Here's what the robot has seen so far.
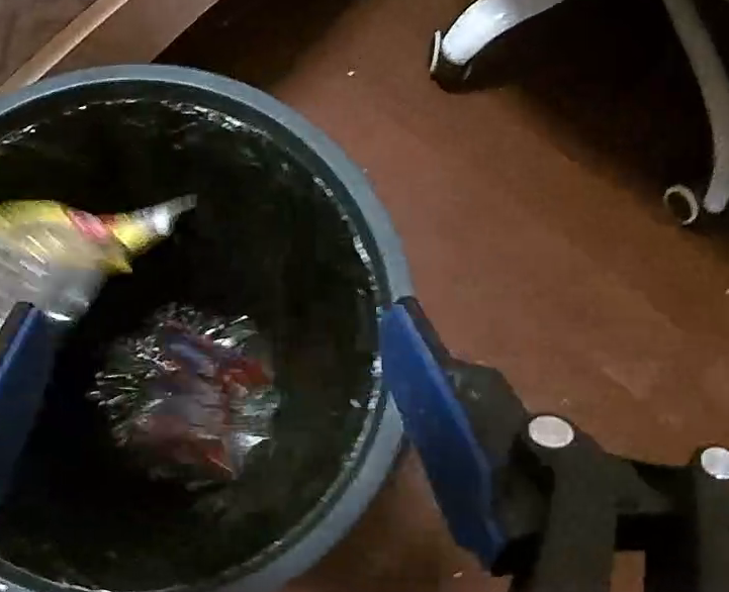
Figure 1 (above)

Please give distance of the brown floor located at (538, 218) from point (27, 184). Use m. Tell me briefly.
Straight line: 0.500 metres.
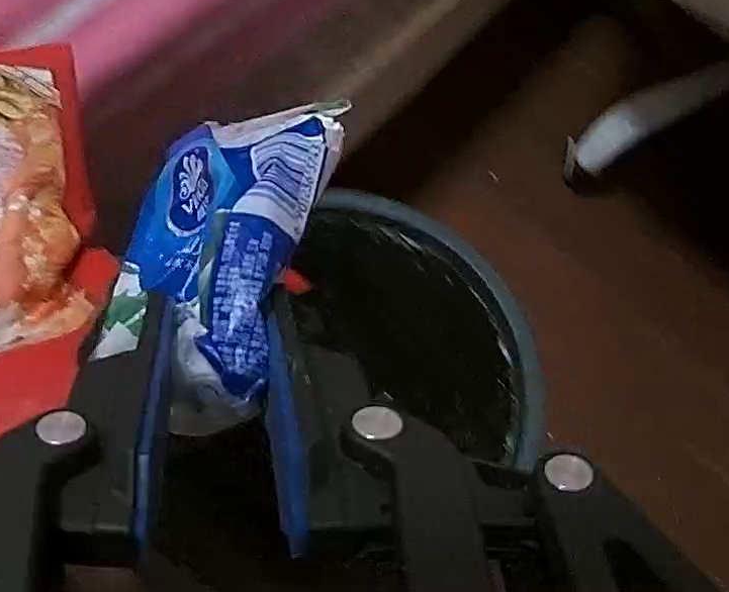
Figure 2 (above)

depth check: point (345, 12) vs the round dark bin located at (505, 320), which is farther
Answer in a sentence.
That's point (345, 12).
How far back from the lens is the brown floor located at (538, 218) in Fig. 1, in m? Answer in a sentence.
It's about 0.641 metres away.
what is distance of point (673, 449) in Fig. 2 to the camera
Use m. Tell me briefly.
Somewhere near 0.622 metres.
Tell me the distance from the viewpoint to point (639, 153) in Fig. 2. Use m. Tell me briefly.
Somewhere near 0.750 metres.
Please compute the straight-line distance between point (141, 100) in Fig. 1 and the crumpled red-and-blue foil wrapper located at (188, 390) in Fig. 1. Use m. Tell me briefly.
0.259 metres or so.
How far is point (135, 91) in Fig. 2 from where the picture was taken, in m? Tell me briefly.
Close to 0.323 metres.
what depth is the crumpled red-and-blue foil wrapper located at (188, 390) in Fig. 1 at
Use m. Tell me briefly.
Looks like 0.482 metres.
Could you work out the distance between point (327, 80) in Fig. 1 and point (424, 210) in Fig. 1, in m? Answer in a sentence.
It's about 0.178 metres.
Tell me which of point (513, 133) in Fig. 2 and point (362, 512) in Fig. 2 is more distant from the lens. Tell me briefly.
point (513, 133) in Fig. 2
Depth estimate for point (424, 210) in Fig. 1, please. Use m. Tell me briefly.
About 0.625 metres from the camera.
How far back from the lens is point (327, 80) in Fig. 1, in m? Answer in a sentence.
Point (327, 80) in Fig. 1 sits about 0.646 metres away.
